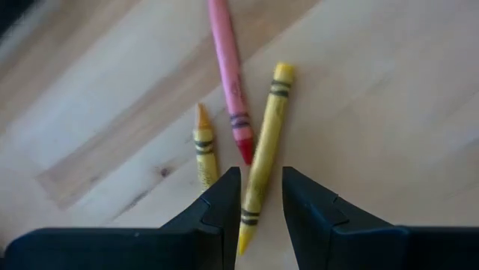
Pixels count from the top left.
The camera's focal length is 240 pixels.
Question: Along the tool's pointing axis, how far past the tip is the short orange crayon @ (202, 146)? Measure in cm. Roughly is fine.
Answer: 1 cm.

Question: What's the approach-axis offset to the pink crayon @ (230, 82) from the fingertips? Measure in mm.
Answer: It's 16 mm.

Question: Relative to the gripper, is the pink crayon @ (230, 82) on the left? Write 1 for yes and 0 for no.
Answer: 1

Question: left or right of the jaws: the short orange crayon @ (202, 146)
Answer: I'd say left.

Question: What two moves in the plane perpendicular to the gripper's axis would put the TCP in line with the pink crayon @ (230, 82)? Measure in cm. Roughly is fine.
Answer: Move the gripper 2 cm to the left and 4 cm up.

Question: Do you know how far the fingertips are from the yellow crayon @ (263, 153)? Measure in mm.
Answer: The gap is 12 mm.

